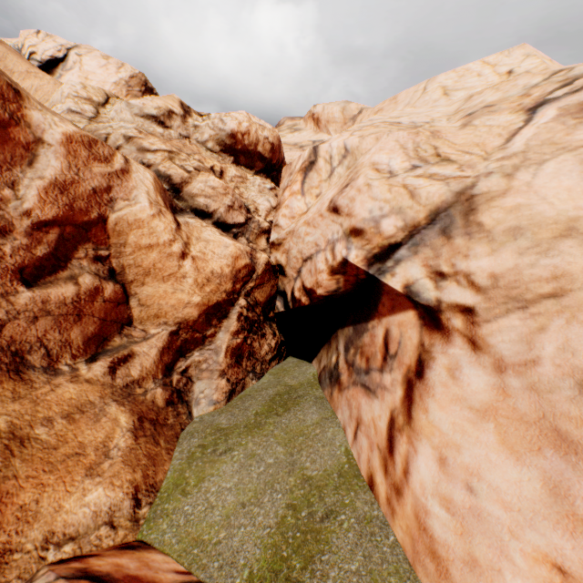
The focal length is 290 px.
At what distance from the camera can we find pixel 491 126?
7.00 m

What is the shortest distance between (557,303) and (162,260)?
800 centimetres

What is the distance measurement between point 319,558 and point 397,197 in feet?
23.5

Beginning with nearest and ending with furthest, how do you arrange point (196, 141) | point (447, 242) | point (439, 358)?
point (439, 358) < point (447, 242) < point (196, 141)

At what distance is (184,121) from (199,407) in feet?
33.6

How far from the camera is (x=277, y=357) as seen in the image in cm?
1266

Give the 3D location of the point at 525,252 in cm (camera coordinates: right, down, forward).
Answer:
(350, -58, 437)

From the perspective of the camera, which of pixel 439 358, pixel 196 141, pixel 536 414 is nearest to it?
pixel 536 414

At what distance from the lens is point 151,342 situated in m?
8.15

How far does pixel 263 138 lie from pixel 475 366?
1141cm

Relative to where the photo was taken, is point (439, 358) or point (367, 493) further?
point (367, 493)

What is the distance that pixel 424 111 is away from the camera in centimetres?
1141

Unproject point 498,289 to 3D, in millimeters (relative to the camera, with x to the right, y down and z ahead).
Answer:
(3219, -35, 4527)

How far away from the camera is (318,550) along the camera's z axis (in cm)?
525

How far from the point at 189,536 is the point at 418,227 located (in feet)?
26.0

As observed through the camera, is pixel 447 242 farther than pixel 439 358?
Yes

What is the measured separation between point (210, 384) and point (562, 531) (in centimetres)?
852

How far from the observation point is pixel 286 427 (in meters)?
8.27

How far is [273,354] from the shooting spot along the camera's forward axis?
12266 mm

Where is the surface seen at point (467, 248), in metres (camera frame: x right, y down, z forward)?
(3.15, -0.77, 5.20)

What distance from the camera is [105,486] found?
19.1ft

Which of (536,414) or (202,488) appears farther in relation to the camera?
(202,488)

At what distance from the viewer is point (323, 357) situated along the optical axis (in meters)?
10.8
